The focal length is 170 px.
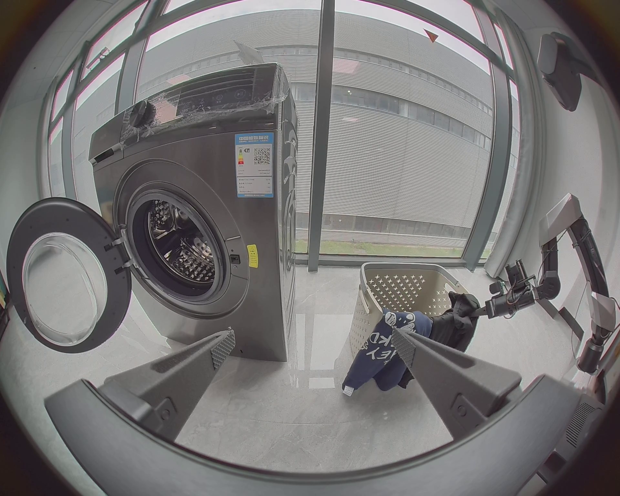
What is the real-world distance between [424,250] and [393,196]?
589 millimetres

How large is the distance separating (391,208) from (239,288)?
3.590 feet

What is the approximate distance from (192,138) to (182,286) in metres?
0.44

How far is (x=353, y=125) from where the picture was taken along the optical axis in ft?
2.80

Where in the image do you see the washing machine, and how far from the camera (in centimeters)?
(194, 213), 30.2 centimeters

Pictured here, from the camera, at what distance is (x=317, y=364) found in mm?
565

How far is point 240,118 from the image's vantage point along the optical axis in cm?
21.9

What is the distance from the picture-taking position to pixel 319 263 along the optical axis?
1.18 meters

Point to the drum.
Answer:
[178, 248]

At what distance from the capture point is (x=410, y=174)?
3.220ft

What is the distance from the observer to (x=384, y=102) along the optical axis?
2.541 ft

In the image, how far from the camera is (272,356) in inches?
20.84

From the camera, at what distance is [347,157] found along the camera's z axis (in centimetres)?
94.5

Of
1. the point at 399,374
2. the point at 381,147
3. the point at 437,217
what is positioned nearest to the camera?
the point at 399,374

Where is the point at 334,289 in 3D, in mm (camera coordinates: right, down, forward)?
(143, 250, 976)

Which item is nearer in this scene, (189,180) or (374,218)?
(189,180)

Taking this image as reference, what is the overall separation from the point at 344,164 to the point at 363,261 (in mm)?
673

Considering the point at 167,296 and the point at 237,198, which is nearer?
the point at 237,198

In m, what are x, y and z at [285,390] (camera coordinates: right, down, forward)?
(-0.085, 0.496, 0.469)
